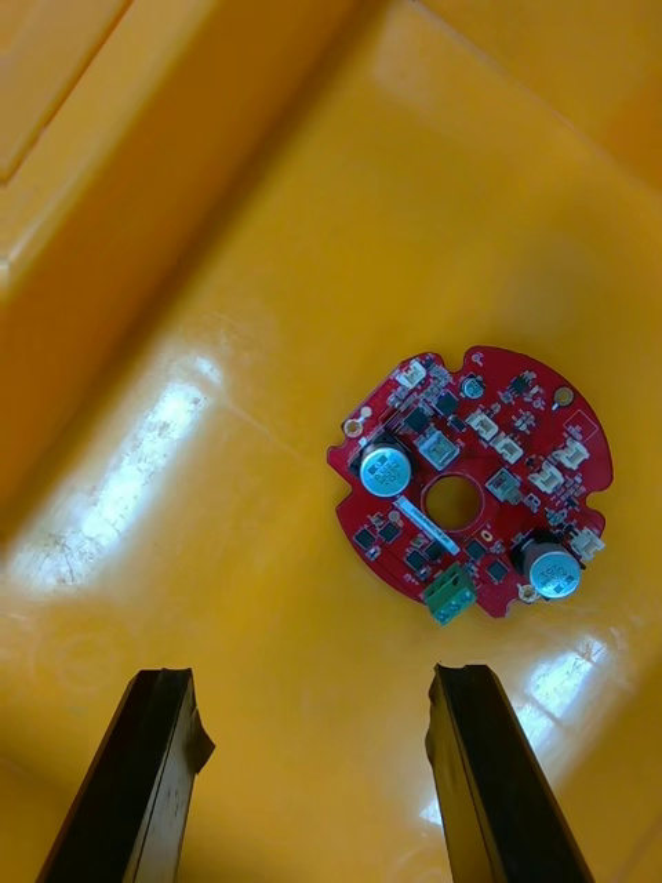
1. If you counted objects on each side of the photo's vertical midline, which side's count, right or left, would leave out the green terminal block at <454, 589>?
Left.
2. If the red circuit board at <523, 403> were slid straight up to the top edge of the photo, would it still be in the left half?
No.
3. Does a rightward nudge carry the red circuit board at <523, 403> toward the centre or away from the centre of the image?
Away from the centre.
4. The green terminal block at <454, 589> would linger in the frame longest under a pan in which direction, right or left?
Right.
